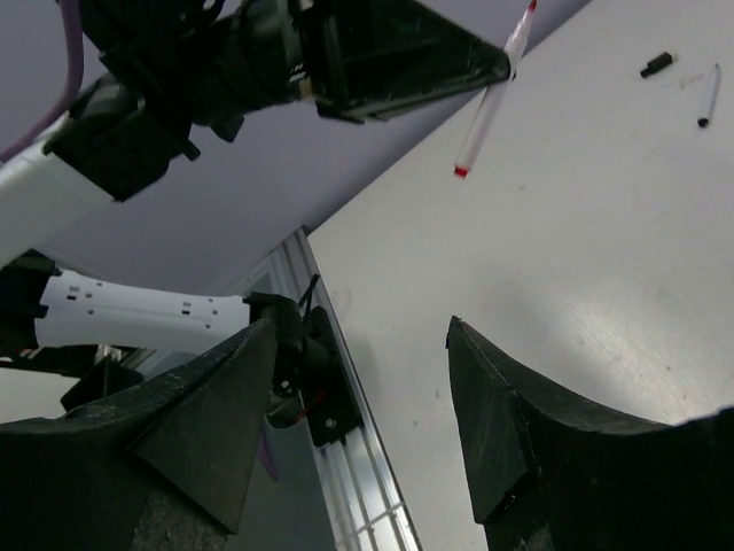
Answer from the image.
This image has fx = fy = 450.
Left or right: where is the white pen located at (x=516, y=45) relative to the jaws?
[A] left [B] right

[B]

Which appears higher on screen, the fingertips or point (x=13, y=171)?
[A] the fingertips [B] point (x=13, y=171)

[B]

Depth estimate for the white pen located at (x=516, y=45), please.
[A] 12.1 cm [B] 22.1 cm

[B]

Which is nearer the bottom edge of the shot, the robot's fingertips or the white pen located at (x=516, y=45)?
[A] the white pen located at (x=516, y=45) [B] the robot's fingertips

[B]

